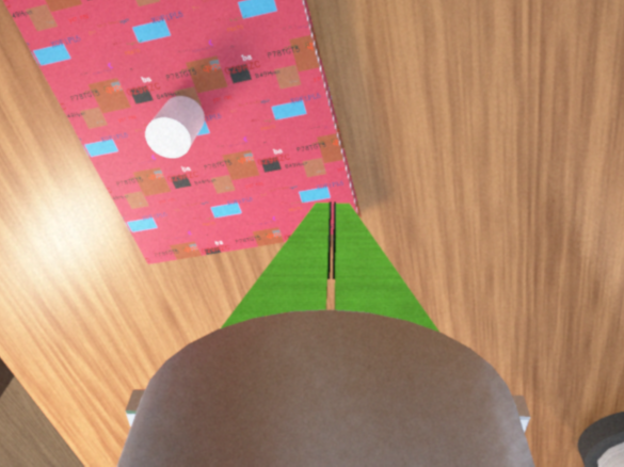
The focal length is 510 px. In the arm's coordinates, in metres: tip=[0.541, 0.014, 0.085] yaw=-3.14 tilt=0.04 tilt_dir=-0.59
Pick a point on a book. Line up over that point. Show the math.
Book: pixel (166, 32)
Going straight down, the gripper lands at: (343, 74)
Offset right in the image: about -0.094 m
Offset up in the image: about 0.026 m
Image right, in the arm's axes = (cos(yaw), sin(yaw)) = (cos(-3.14), sin(-3.14)) = (-1.000, -0.002)
Image up, in the arm's axes = (-sin(yaw), cos(yaw)) = (0.002, -1.000)
Move = offset right * image right + offset up * image up = -0.094 * (-1.000, -0.002) + 0.026 * (0.002, -1.000) = (0.094, -0.026) m
Target = tip + move = (0.541, 0.014) + (0.094, -0.026) = (0.635, -0.012) m
Distance to move = sqrt(0.094^2 + (-0.026)^2) = 0.098 m
Lined up already (within 0.02 m)? 0.098 >= 0.02, so no
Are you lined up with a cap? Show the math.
Cap: pixel (175, 127)
Going straight down, the gripper lands at: (343, 74)
Offset right in the image: about -0.086 m
Offset up in the image: about -0.015 m
Image right, in the arm's axes = (cos(yaw), sin(yaw)) = (cos(-3.14), sin(-3.14)) = (-1.000, -0.002)
Image up, in the arm's axes = (-sin(yaw), cos(yaw)) = (0.002, -1.000)
Move = offset right * image right + offset up * image up = -0.086 * (-1.000, -0.002) + (-0.015) * (0.002, -1.000) = (0.086, 0.015) m
Target = tip + move = (0.541, 0.014) + (0.086, 0.015) = (0.627, 0.029) m
Distance to move = sqrt(0.086^2 + 0.015^2) = 0.087 m
Lined up (within 0.02 m)? 0.087 >= 0.02, so no
